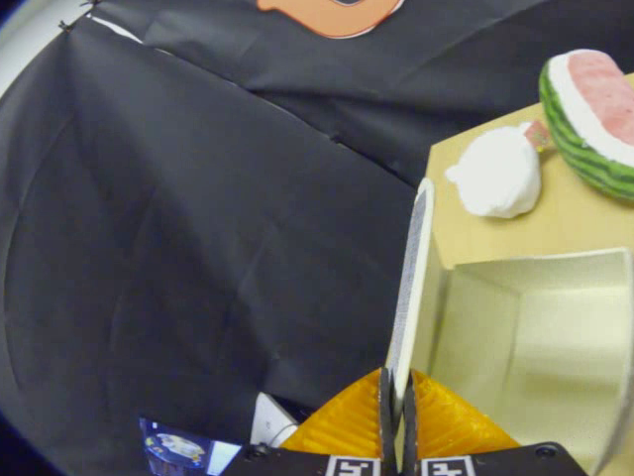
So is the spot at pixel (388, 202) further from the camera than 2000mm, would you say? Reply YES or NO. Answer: NO
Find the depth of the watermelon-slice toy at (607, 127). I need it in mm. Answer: 229mm
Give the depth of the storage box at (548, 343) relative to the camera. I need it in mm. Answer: 308mm
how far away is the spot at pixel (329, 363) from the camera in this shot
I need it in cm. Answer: 109.1cm
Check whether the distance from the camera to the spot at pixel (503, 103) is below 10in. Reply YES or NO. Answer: NO
